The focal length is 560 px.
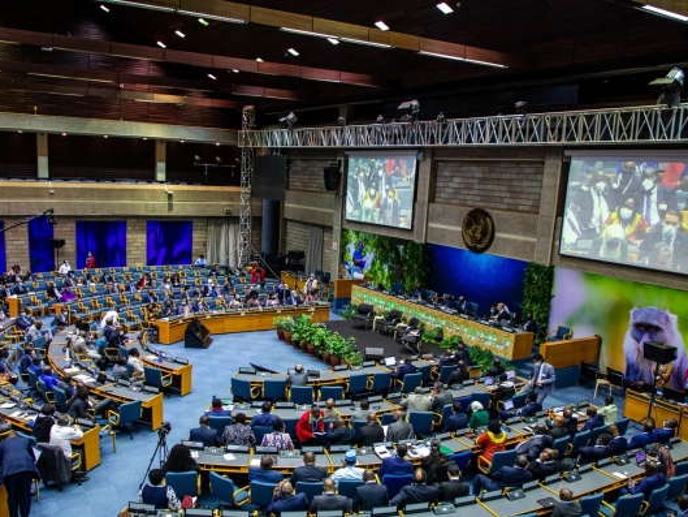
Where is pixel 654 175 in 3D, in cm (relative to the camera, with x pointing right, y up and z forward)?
(792, 213, 1486)

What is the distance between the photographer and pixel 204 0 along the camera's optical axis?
31.4ft

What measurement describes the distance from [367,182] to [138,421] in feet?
49.8

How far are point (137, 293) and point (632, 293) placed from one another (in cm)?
1654

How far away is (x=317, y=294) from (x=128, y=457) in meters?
13.7

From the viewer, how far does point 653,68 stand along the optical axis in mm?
14601

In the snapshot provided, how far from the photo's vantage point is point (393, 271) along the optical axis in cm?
2377

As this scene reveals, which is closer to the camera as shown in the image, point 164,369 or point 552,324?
point 164,369

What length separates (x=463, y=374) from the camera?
1356cm

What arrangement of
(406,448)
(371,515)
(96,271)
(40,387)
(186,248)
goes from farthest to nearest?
(186,248), (96,271), (40,387), (406,448), (371,515)

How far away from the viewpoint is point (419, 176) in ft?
71.4

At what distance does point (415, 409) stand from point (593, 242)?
839 centimetres

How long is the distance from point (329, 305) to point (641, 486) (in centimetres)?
1435

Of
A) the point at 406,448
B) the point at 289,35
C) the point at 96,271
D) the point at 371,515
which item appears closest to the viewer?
the point at 371,515

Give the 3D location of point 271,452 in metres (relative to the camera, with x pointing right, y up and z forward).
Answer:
(-1.18, -3.13, 8.96)

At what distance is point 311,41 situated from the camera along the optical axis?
18.0 metres

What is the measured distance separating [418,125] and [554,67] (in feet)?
16.2

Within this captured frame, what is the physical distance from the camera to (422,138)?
19.5m

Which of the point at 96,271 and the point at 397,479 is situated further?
the point at 96,271

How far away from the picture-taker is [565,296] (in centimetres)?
1776

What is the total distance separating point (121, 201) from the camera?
90.0 ft

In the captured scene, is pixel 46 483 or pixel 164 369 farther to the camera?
pixel 164 369

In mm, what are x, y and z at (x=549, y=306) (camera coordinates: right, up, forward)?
(6418, -1510, 18004)
